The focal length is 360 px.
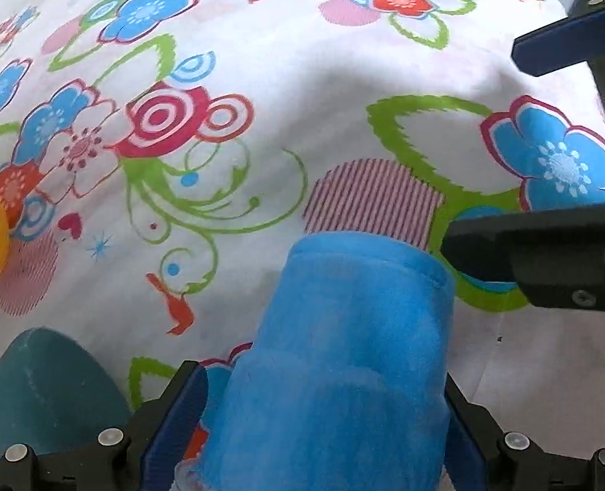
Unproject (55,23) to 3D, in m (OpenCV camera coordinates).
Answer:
(-0.251, -0.233, 0.240)

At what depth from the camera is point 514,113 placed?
150 millimetres

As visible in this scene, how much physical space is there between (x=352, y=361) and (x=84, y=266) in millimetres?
142

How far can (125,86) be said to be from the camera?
0.600ft

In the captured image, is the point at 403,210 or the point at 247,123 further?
the point at 247,123

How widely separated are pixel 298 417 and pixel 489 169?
0.442 feet

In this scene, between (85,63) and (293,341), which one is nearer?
(293,341)

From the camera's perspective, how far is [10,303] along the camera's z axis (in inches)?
5.88

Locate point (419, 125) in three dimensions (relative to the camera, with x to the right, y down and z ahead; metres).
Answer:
(0.054, -0.057, 0.152)

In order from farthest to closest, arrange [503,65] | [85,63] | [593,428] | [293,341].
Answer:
[85,63]
[503,65]
[593,428]
[293,341]

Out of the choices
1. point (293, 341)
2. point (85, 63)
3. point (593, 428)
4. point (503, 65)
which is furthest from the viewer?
point (85, 63)

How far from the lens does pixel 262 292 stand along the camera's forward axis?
13.6 centimetres

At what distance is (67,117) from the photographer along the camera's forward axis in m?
0.184

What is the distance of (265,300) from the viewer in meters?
0.135

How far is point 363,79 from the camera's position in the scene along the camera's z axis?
163mm

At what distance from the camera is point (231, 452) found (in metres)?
0.064

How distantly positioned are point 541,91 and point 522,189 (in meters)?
0.074

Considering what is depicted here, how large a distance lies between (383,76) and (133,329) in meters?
0.168

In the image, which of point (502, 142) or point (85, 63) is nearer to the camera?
point (502, 142)

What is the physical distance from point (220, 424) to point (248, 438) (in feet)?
0.036

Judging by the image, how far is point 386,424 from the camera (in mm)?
64

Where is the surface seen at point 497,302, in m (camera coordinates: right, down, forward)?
(0.077, 0.021, 0.124)

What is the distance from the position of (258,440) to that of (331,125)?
0.135 meters
